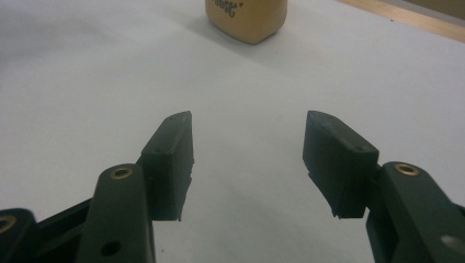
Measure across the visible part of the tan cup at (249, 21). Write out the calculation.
True size ≈ 7.3 cm
Edges: (212, 21), (283, 21)
Size in the image = 283 − 212 = 71 px
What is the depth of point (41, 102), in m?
0.178
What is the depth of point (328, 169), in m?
0.085
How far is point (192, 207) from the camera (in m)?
0.140
